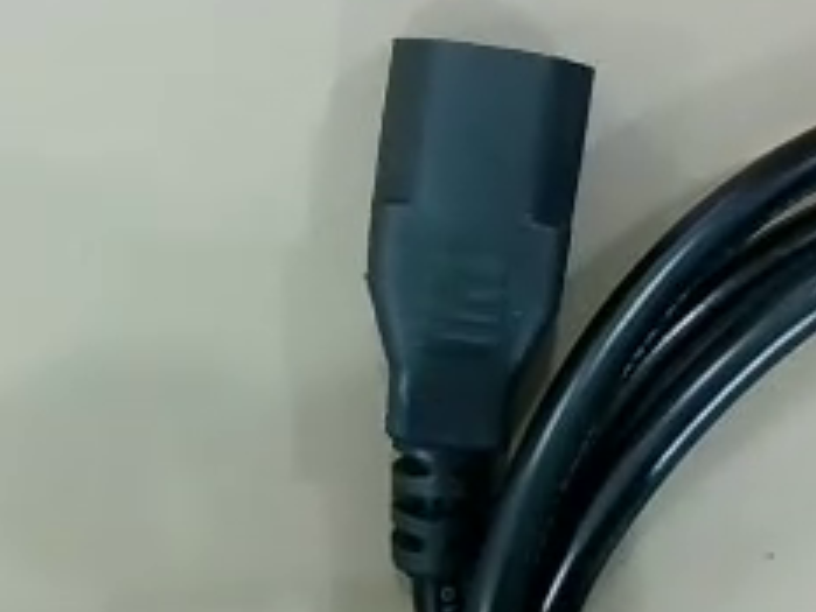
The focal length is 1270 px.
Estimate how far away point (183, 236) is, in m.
0.147
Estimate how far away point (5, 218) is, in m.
0.147
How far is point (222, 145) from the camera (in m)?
0.145
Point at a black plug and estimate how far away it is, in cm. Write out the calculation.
Position in the image: (485, 127)
Edges: (421, 579), (494, 49)
Span in pixels = √((494 - 421)² + (579 - 49)²) = 535 px
True span ≈ 6.0 cm
Distance = focal length · true span / span in pixels = 1270 · 6.0 / 535 = 14.2 cm
